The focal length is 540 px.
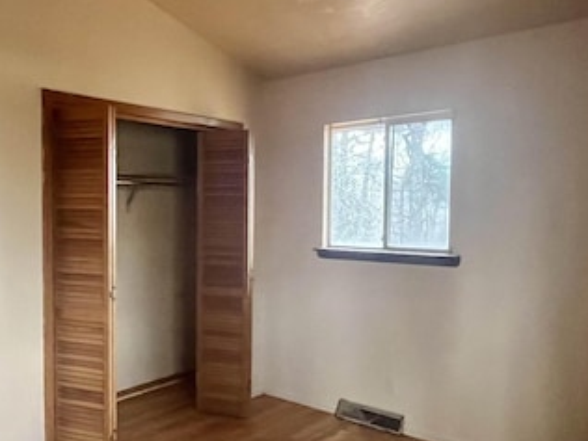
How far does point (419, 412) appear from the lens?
11.9 feet

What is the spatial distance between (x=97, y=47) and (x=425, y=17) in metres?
1.83

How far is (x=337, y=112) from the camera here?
3928mm

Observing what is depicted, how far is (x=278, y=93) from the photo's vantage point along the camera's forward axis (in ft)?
13.8

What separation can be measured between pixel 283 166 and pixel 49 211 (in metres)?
1.92

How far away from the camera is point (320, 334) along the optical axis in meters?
4.03

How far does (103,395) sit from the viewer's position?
2.76m

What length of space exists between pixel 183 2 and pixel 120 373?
2.67m

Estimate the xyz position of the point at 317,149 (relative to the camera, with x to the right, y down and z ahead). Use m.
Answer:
(0.14, -0.51, 4.03)

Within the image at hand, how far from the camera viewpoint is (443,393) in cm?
353

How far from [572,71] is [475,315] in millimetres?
1422

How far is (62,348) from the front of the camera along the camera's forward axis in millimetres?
2793

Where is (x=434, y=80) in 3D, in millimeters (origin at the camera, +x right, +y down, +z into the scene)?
(827, -850, 3551)

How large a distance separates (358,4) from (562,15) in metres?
1.03

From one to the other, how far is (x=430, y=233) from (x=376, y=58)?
1.20m

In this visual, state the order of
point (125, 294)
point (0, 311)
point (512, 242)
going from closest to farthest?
point (0, 311) < point (512, 242) < point (125, 294)

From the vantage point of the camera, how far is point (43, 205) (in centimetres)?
271

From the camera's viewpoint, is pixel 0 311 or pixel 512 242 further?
pixel 512 242

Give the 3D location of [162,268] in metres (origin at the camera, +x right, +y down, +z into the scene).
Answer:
(-1.10, 0.40, 4.35)

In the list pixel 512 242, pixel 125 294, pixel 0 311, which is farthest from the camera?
pixel 125 294

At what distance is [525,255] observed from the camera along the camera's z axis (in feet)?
10.8

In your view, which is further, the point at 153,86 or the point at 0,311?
the point at 153,86

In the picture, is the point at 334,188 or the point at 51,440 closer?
the point at 51,440
